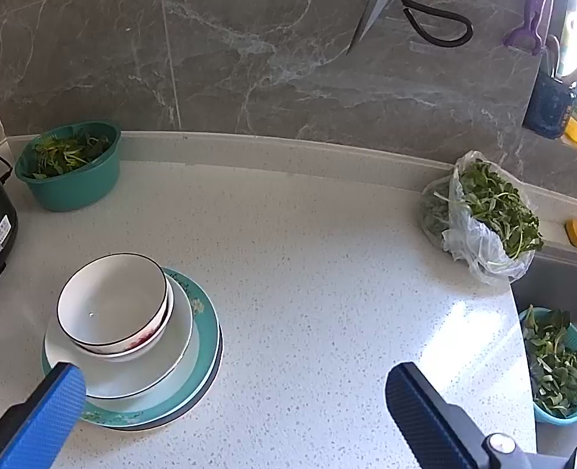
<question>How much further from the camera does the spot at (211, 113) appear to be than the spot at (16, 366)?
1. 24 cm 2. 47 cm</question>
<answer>1</answer>
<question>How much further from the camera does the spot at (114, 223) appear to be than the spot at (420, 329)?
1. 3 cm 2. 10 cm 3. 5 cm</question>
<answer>2</answer>
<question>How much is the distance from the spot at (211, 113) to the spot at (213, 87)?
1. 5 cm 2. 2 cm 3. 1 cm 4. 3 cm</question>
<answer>1</answer>
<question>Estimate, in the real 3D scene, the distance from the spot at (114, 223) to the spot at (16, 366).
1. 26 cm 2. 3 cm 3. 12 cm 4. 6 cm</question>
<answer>1</answer>
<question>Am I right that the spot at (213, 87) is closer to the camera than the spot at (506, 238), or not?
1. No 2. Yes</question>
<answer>1</answer>
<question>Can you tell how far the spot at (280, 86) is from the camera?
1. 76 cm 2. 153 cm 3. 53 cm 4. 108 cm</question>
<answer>3</answer>
